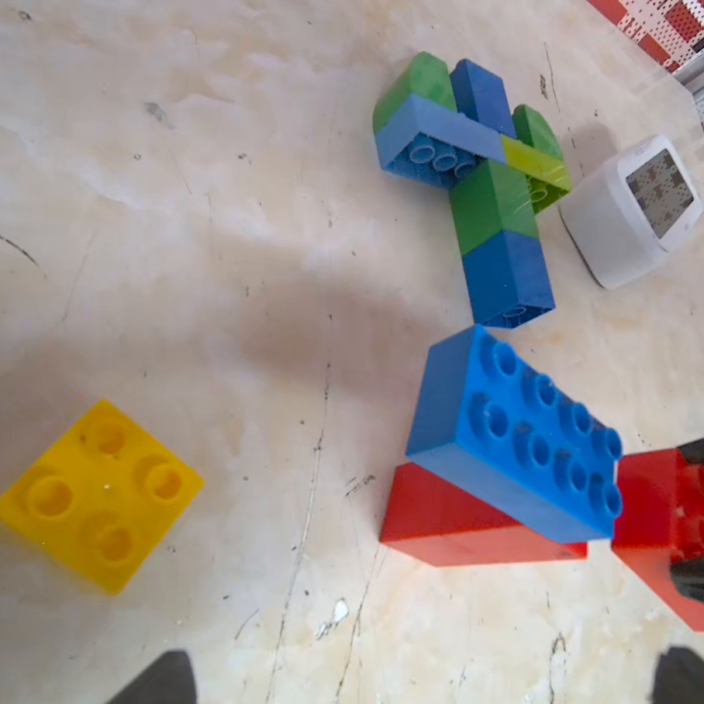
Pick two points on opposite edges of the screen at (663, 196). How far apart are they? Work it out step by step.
Actual span ≈ 4.5 cm
Opposite edges: (645, 163), (676, 219)
Apparent span = √((676 − 645)² + (219 − 163)²) = 64 px
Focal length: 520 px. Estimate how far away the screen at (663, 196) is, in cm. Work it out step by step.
Distance = focal length × actual span / apparent span = 520 × 4.5 / 64 = 36.6 cm
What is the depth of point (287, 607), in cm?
18.1
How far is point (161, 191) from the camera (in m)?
0.191
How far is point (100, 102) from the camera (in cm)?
18.5
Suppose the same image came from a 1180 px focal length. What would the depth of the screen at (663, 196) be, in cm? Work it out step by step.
Distance = focal length × actual span / apparent span = 1180 × 4.5 / 64 = 83.0 cm
